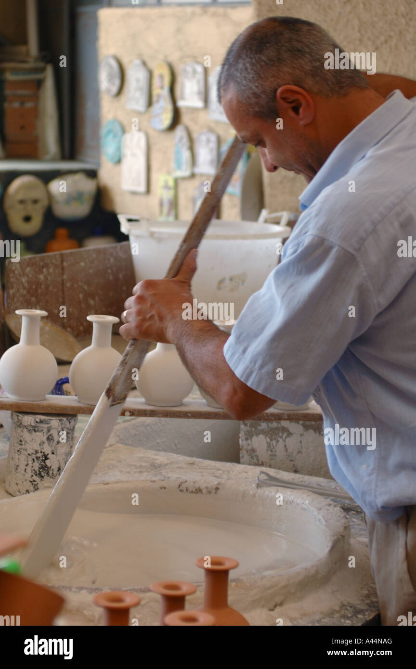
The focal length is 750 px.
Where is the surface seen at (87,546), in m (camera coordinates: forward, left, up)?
(2.32, 0.37, -0.66)

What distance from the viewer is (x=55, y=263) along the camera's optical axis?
197 inches

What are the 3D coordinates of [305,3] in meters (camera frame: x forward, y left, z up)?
(4.91, -0.63, 2.16)

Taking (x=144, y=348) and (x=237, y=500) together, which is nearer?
(x=144, y=348)

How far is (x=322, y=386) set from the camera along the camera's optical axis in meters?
1.61

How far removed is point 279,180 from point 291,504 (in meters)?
3.52

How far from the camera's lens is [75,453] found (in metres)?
1.99

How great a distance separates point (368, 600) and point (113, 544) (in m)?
0.80

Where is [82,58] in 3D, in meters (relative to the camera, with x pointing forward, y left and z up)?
(8.73, 1.46, 3.20)

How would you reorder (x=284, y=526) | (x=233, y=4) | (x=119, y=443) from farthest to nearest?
(x=233, y=4) > (x=119, y=443) > (x=284, y=526)

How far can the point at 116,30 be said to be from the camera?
7883 mm

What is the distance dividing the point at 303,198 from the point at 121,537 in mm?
1331

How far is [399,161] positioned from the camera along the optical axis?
143cm

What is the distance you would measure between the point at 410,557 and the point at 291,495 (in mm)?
941

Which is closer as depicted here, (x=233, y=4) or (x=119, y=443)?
(x=119, y=443)

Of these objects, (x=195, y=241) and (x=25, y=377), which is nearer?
(x=195, y=241)

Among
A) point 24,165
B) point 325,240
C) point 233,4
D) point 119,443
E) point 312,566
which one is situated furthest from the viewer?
point 24,165

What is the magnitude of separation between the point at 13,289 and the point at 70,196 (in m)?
3.55

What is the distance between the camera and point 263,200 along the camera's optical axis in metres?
6.41

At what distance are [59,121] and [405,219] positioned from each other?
27.5ft

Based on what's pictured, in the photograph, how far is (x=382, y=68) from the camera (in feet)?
15.3

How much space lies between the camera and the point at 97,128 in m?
8.64

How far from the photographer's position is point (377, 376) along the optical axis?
1507 millimetres
